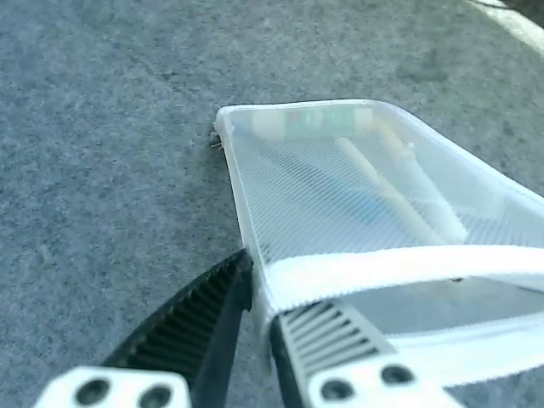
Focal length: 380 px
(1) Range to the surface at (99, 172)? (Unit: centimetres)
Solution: 27.9
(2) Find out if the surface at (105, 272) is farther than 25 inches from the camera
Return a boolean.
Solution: False
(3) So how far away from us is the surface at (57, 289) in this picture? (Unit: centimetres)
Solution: 26.7
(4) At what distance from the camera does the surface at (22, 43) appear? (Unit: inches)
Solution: 11.4
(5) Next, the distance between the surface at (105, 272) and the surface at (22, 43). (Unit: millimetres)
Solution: 185
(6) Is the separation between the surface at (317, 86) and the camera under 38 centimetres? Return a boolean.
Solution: True
